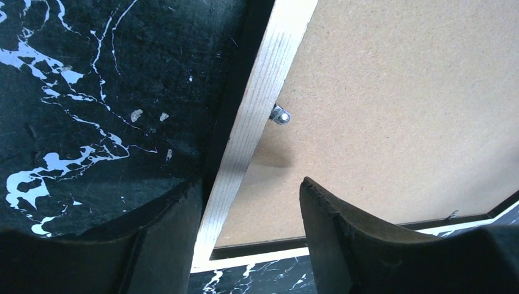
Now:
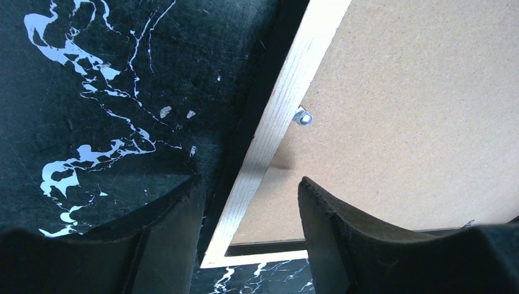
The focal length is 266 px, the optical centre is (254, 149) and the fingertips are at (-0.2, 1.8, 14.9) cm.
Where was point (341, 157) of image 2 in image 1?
[323, 154]
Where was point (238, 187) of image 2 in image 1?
[217, 189]
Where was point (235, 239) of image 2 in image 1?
[219, 242]
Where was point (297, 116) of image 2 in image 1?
[274, 114]
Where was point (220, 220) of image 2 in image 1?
[202, 224]
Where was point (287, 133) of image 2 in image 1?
[265, 133]
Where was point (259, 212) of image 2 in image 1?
[243, 214]
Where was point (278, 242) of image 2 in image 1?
[264, 242]
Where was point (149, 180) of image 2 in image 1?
[125, 186]
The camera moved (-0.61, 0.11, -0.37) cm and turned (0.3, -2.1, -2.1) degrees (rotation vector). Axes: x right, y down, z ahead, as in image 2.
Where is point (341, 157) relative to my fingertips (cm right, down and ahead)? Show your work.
Same point in image 1: (323, 154)
Lens distortion: small
With the camera's turn undone = (323, 154) rotated by (-0.3, 2.1, 2.1) degrees = (333, 158)
Parallax in x = 333 − 341 = -8 px, too small to triangulate
Depth ≈ 16.6 cm
Right of the camera = (x − centre x) × depth / focal length = (341 − 254) × 16.6 / 266 = 5.4 cm
Down from the camera = (y − centre y) × depth / focal length = (157 − 149) × 16.6 / 266 = 0.5 cm
Offset = (right, down, depth) − fingertips = (5.4, 0.5, 16.6) − (-0.2, 1.8, 14.9) = (5.6, -1.3, 1.7) cm
If I closed now, would that point be between the fingertips? no
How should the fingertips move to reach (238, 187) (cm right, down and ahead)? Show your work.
Same point in image 1: (217, 189)
Lens distortion: small
With the camera's turn undone = (217, 189) rotated by (-0.3, 2.1, 2.1) degrees = (225, 189)
Parallax in x = 225 − 238 = -13 px
Pixels from centre = 225 − 254 = -29 px
Depth = (focal length × move right − pixels from centre × move ahead) / parallax = (266 × (-0.61) − (-29) × (-0.37)) / (-13) = (-162.26 − 10.73) / (-13) = -172.99 / (-13) = 13.3 cm
Right of the camera = (x − centre x) × depth / focal length = (238 − 254) × 13.3 / 266 = -0.8 cm
Down from the camera = (y − centre y) × depth / focal length = (187 − 149) × 13.3 / 266 = 1.9 cm
Offset = (right, down, depth) − fingertips = (-0.8, 1.9, 13.3) − (-0.2, 1.8, 14.9) = (-0.6, 0.1, -1.6) cm
If I closed now, would that point be between the fingertips? maybe
